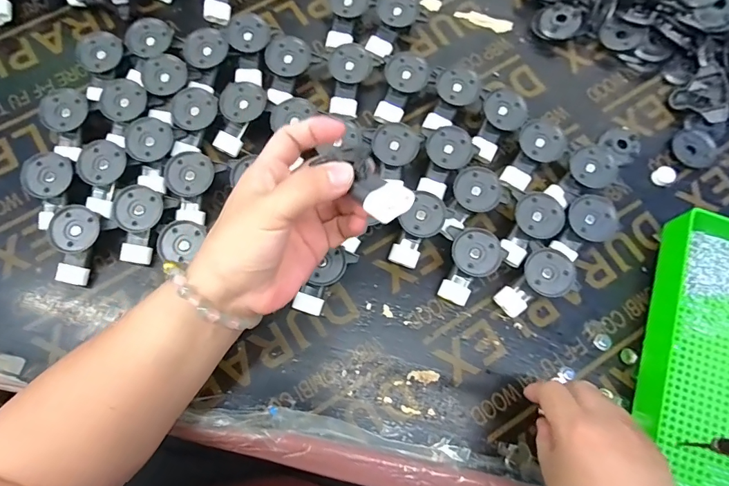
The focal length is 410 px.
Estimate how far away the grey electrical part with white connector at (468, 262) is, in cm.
37.0
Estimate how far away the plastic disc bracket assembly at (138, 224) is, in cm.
36.8
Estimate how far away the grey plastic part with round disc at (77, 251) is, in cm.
36.2
